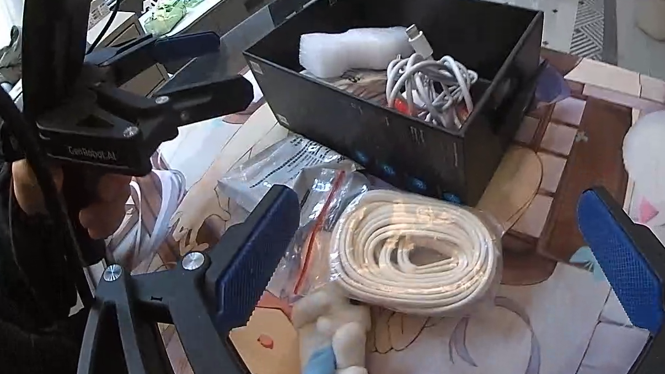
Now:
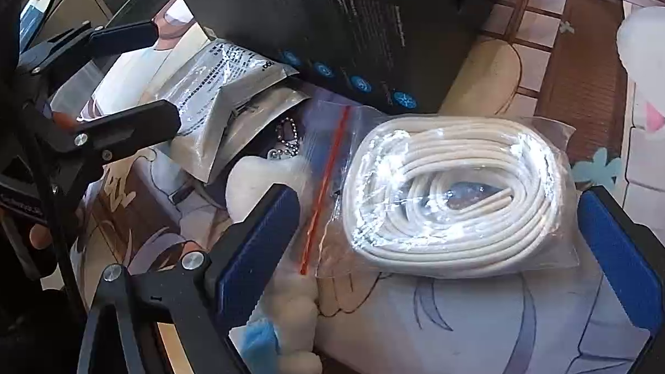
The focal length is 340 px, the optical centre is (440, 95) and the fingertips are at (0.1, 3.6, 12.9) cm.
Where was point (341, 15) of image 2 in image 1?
[411, 140]
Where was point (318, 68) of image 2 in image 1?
[384, 167]
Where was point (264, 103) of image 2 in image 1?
[336, 187]
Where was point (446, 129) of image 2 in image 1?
[477, 218]
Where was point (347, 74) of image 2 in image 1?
[408, 176]
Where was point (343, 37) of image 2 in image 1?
[410, 153]
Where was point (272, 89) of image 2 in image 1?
[344, 178]
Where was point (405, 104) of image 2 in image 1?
[451, 200]
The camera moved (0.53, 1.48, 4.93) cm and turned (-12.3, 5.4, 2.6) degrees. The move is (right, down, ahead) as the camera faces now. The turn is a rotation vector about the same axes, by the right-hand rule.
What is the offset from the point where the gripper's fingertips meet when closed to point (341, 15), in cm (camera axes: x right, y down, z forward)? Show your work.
Match in image 1: (411, 140)
Lens distortion: small
Without the rotation = (411, 140) rotated by (12.3, -5.4, -2.6) degrees = (379, 69)
Shift in y = 69 - 15 = 54 px
Pixels from centre = 69 - 95 = -26 px
Depth = (focal length × move down - pixels from centre × move ahead) / shift = (340 × 1.48 - (-26) × 4.93) / 54 = (503.2 - (-128.18)) / 54 = 631.38 / 54 = 11.7 cm
Right of the camera ≈ -3.6 cm
Down from the camera ≈ -2.9 cm
Offset = (right, down, depth) - fingertips = (-3.6, -2.9, 11.7) - (0.1, 3.6, 12.9) = (-3.7, -6.5, -1.2) cm
Is that point where the fingertips would close? no
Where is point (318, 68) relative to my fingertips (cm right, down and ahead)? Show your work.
Match in image 1: (384, 167)
Lens distortion: too large to triangulate
Estimated depth ≈ 15.1 cm
Right of the camera ≈ -5.7 cm
Down from the camera ≈ -1.3 cm
Offset = (right, down, depth) - fingertips = (-5.7, -1.3, 15.1) - (0.1, 3.6, 12.9) = (-5.8, -4.9, 2.2) cm
Is that point where the fingertips would close? no
